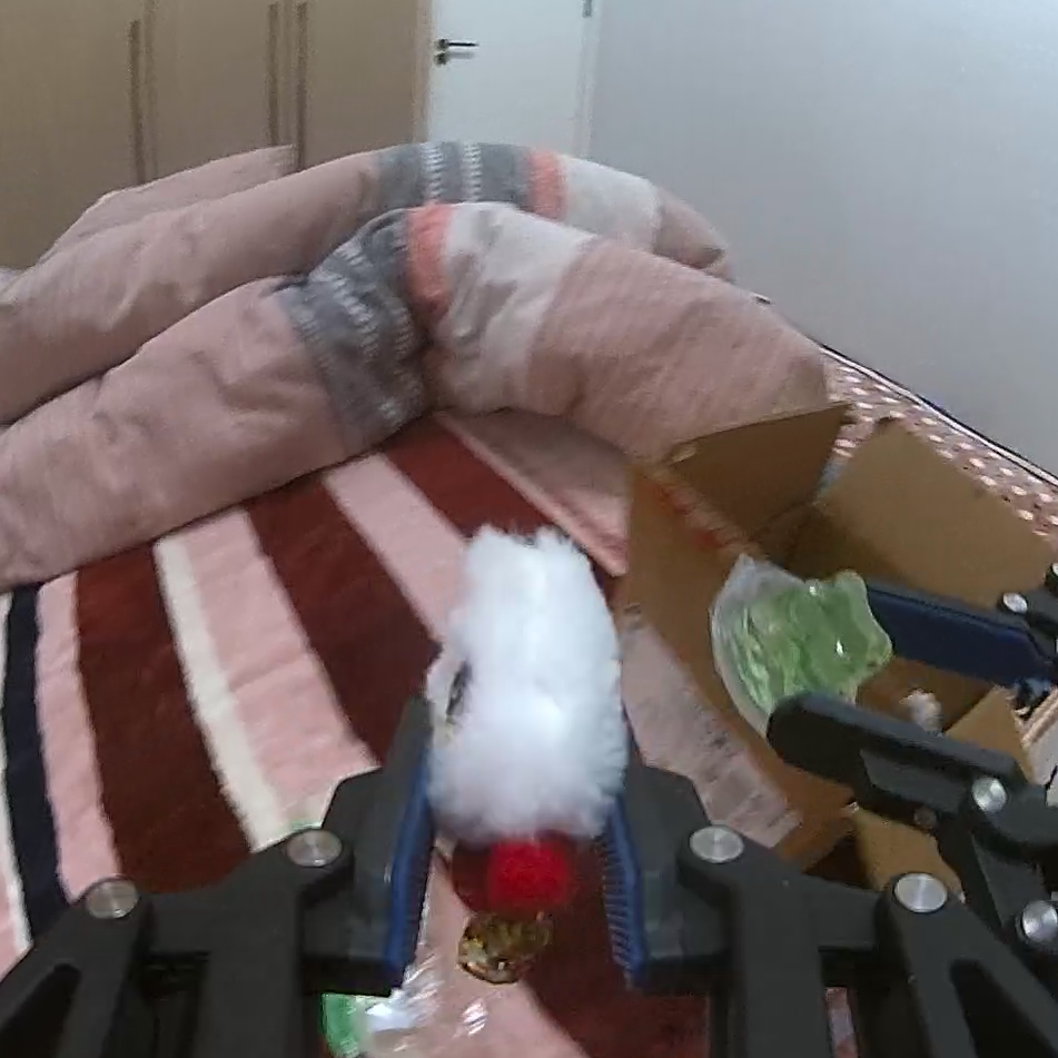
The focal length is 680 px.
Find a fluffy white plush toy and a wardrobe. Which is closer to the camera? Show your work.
Fluffy white plush toy: at (525, 679), depth: about 9.6 cm
Wardrobe: at (124, 50), depth: about 128.0 cm
Comparison: 9.6 < 128.0
Answer: fluffy white plush toy
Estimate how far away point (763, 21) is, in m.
1.736
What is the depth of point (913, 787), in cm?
10.7
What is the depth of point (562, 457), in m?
0.601
